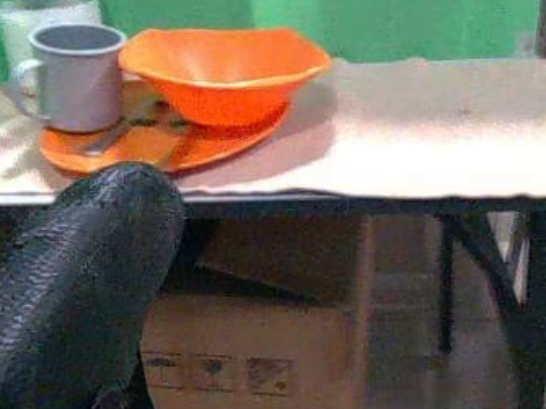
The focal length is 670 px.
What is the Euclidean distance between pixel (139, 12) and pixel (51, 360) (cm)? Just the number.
73.1
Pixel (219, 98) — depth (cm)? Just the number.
50.8
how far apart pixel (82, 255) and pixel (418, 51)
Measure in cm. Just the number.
69.2
